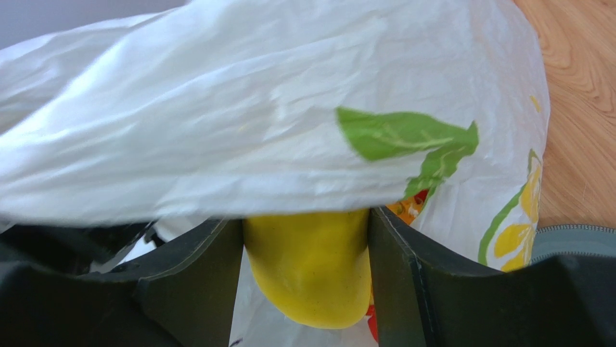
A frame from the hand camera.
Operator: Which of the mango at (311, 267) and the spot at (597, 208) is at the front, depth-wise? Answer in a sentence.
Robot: Comparing how far the mango at (311, 267) and the spot at (597, 208) are from the camera, the nearer is the mango at (311, 267).
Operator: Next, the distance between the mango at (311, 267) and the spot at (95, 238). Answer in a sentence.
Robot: The distance of the mango at (311, 267) from the spot at (95, 238) is about 0.122 meters.
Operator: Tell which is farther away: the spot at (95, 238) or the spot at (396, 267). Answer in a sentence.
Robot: When the spot at (95, 238) and the spot at (396, 267) are compared by camera distance, the farther is the spot at (95, 238).
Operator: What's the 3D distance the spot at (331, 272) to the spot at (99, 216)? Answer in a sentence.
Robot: The distance of the spot at (331, 272) from the spot at (99, 216) is about 0.132 meters.
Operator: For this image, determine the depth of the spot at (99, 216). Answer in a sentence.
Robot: Looking through the camera, the spot at (99, 216) is about 0.170 meters away.
